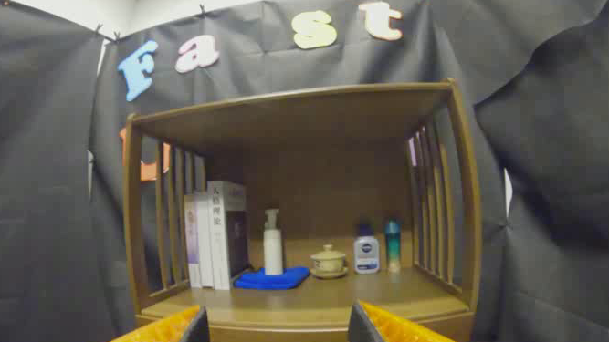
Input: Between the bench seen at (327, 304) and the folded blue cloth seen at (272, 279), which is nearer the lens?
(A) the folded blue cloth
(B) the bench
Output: B
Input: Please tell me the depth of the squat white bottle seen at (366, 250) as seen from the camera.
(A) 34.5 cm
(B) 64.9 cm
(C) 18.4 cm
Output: B
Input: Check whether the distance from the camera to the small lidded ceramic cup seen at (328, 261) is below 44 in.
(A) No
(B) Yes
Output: B
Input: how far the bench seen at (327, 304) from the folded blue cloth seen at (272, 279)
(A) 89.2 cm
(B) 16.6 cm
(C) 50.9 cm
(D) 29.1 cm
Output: B
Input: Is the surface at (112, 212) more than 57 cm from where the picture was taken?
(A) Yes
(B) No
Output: A
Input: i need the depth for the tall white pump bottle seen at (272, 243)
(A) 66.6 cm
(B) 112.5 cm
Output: A
